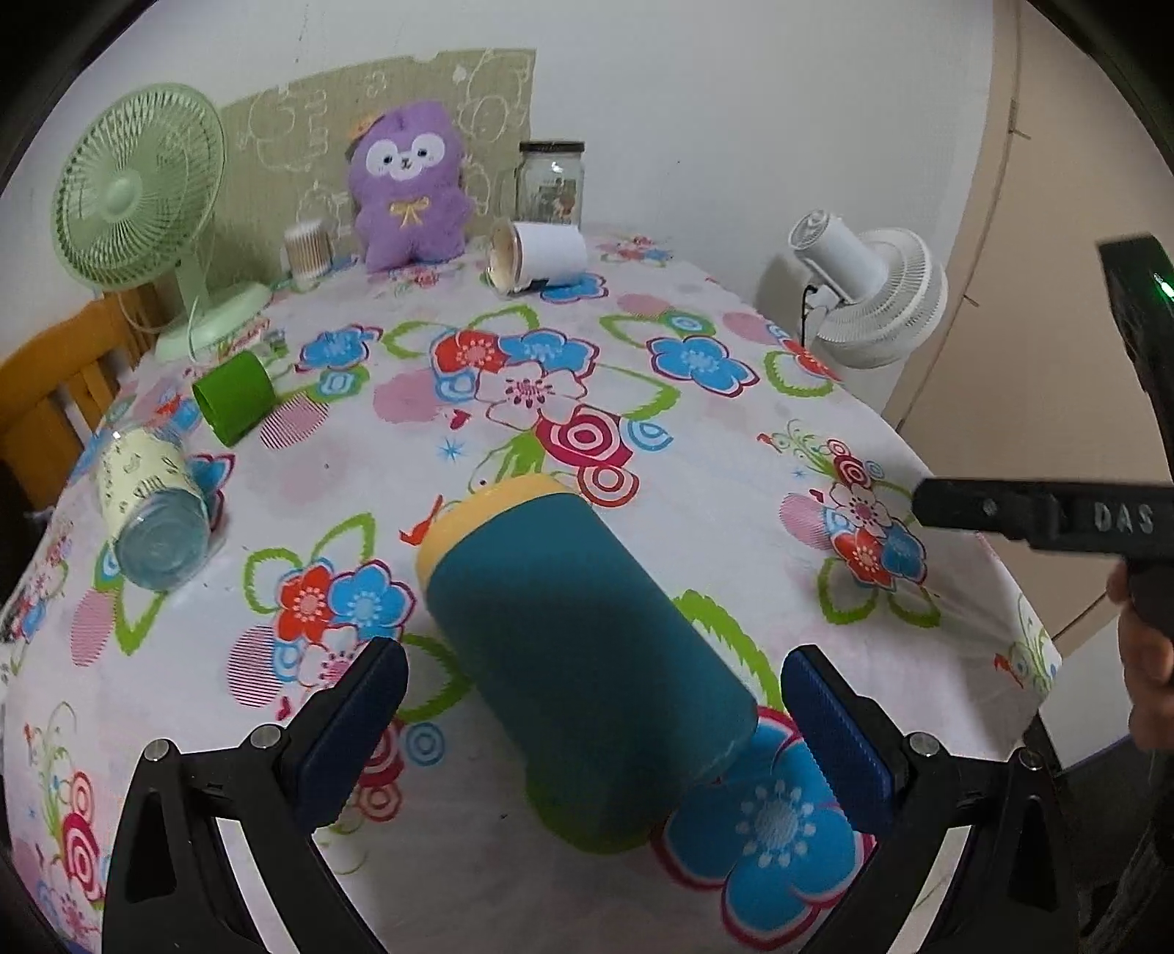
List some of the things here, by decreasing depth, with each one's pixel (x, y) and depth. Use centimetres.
- white electric fan: [883, 292]; 54.0 cm
- cotton swab container: [307, 250]; 40.2 cm
- clear glass jar: [550, 174]; 38.0 cm
- purple plush toy: [404, 173]; 35.7 cm
- white paper cup: [522, 255]; 33.0 cm
- green cup: [235, 395]; 21.3 cm
- teal cylindrical container: [615, 706]; 10.6 cm

